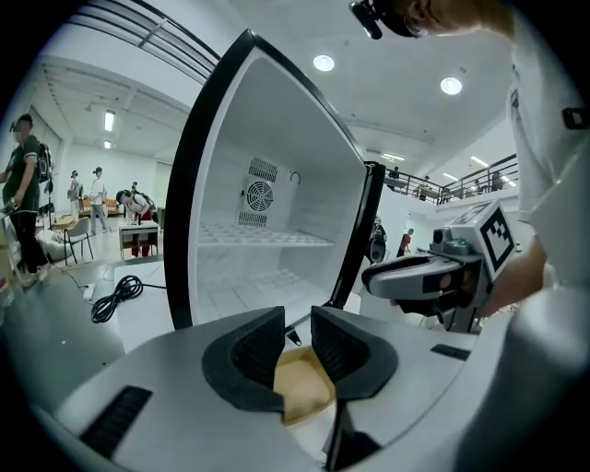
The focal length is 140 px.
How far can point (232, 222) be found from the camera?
13.33 inches

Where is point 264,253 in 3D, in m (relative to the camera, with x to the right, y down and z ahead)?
(-0.109, 0.049, 0.442)

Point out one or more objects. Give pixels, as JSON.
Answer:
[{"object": "black cord", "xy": [114, 298]}]

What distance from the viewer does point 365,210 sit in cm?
37.8

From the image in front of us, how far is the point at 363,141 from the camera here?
4605 mm

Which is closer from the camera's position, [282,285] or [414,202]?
[282,285]

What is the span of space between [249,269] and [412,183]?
6275 mm

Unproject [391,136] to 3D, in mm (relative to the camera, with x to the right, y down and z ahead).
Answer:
(3495, -3789, 3946)

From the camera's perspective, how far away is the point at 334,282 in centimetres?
41.5

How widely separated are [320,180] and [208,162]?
1.298 ft

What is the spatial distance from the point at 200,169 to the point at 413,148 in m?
6.781

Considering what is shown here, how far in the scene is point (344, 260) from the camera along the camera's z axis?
405 mm

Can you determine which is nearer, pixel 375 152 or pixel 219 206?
pixel 219 206

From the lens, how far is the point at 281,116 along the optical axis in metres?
0.200

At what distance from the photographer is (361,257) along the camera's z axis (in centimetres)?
39.2

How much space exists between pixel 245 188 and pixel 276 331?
329 mm

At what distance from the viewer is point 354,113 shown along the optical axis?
3.657 m

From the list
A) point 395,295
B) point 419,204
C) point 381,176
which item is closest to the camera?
point 395,295
